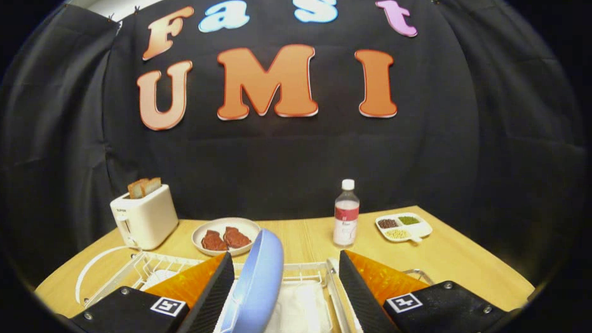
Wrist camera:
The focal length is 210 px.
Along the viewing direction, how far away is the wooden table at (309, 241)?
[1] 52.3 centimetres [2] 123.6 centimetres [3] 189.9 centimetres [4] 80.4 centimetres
[1]
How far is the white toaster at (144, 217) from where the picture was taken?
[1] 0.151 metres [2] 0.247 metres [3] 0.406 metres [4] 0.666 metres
[3]
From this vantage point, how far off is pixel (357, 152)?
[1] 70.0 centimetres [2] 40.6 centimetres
[1]
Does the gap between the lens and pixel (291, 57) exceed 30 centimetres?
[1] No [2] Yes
[2]
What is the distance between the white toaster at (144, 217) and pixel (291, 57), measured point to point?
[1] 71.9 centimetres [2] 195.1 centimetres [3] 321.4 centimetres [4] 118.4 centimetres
[1]
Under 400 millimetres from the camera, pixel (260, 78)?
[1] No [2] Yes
[1]
